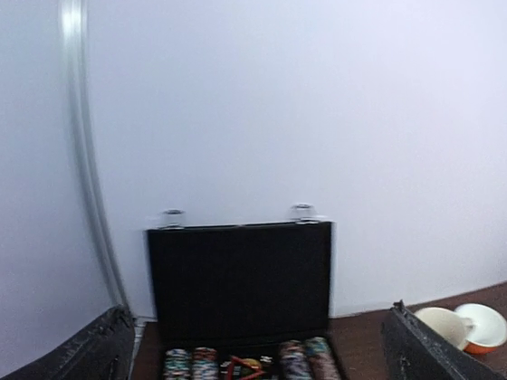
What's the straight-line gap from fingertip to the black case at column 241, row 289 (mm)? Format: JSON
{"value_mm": 396}
